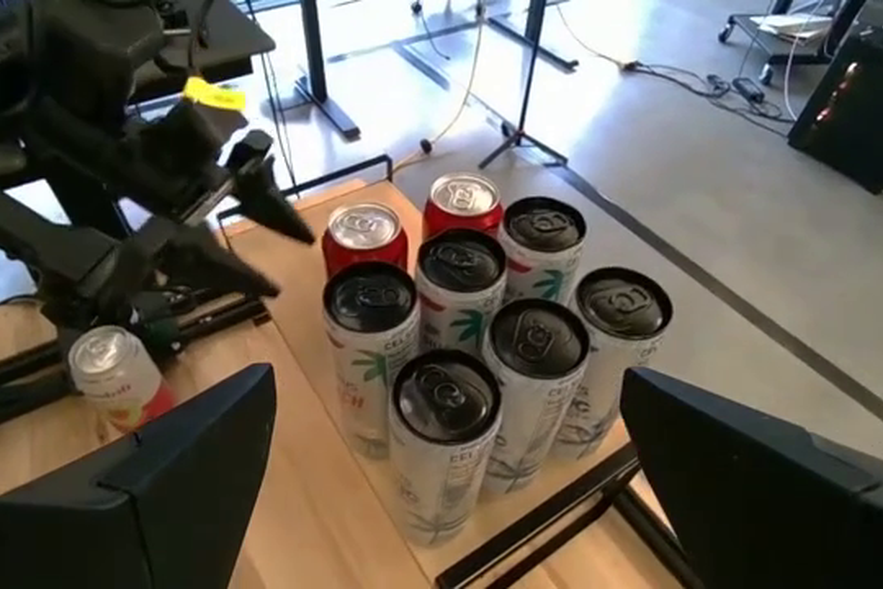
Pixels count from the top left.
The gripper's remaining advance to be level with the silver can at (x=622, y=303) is 187 mm.
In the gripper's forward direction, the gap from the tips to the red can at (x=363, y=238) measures 278 mm.
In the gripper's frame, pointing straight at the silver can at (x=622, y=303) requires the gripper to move down.
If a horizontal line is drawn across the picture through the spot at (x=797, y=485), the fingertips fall above it.
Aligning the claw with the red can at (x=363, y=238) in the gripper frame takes 47 mm to the left and 41 mm down.
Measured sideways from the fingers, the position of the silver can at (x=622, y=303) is 109 mm to the right.
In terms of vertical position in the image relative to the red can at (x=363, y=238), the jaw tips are further down.
